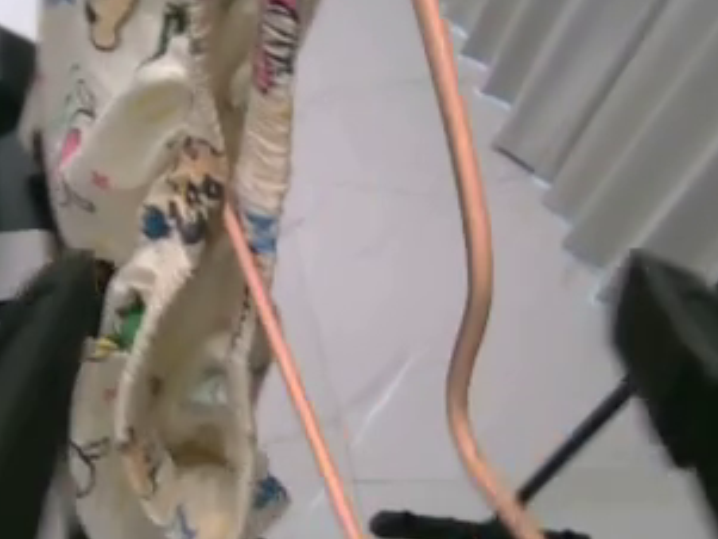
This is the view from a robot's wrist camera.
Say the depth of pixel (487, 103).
2.35 m
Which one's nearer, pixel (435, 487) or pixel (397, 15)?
Pixel (435, 487)
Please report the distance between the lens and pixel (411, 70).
2.35 m
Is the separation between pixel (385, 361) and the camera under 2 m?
Yes
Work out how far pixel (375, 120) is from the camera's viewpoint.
2.12 m
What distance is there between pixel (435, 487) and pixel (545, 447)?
0.27 m
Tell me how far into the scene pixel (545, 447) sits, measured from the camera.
1.52 m
